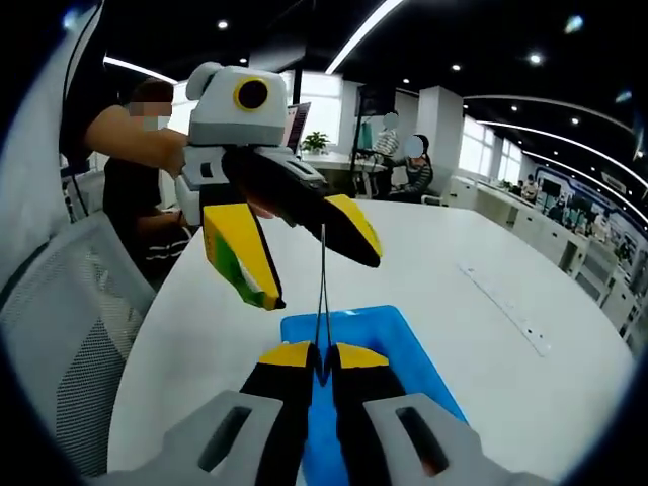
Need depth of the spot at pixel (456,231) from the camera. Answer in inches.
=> 23.8 inches
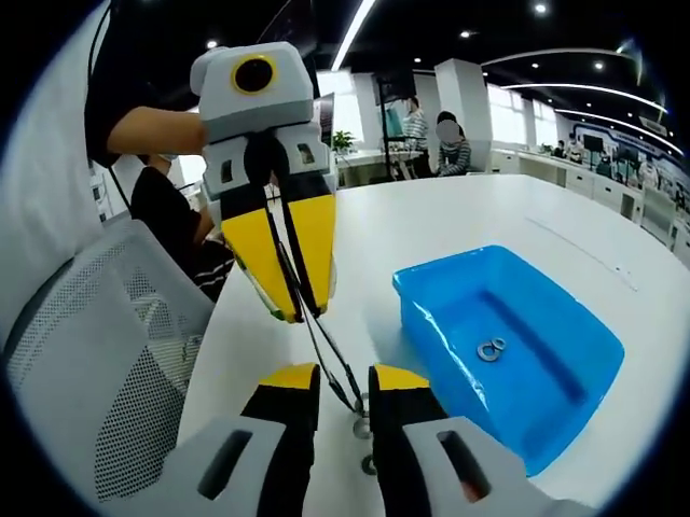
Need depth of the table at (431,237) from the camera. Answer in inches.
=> 13.2 inches
